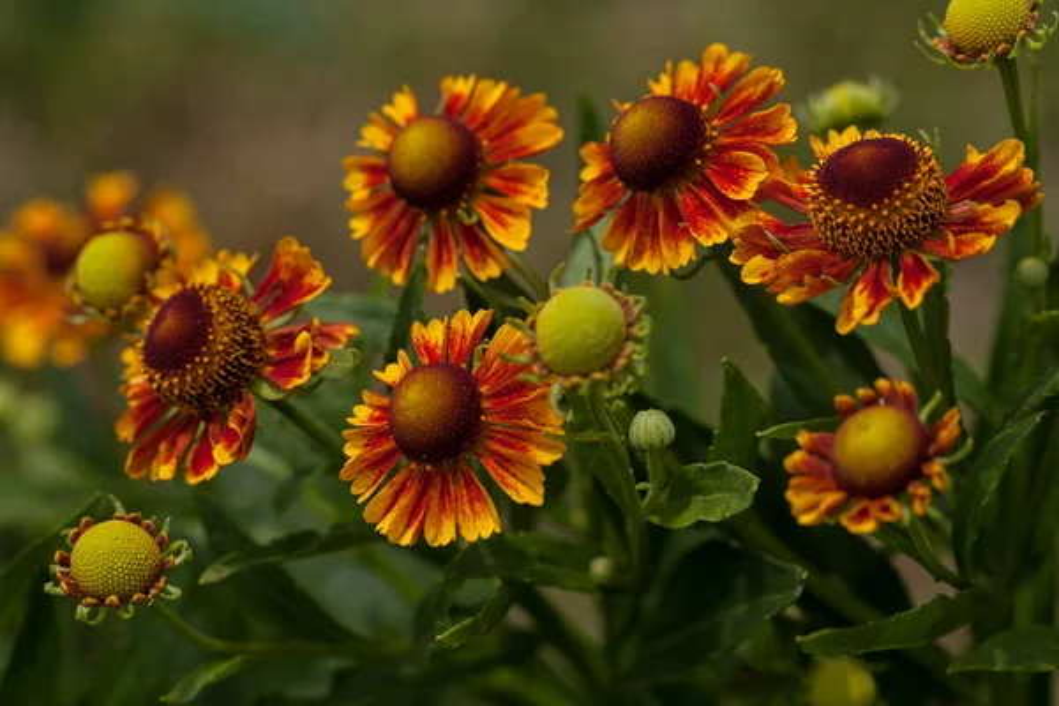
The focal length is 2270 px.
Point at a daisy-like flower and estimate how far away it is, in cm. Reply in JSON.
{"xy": [879, 219], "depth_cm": 40.5}
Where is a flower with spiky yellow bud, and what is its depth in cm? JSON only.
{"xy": [117, 565], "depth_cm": 41.5}
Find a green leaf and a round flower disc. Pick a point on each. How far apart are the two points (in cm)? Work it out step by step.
Green leaf: pixel (901, 627), depth ≈ 40.7 cm
Round flower disc: pixel (878, 450), depth ≈ 37.4 cm
Gap in the image plane ≈ 3.4 cm
Depth gap = 40.7 - 37.4 = 3.3 cm
Straight-line distance = √(gap in the image plane² + depth gap²) = √(3.4² + 3.3²) = 4.7 cm
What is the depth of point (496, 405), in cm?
41.4
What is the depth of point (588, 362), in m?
0.385
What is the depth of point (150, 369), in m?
0.444
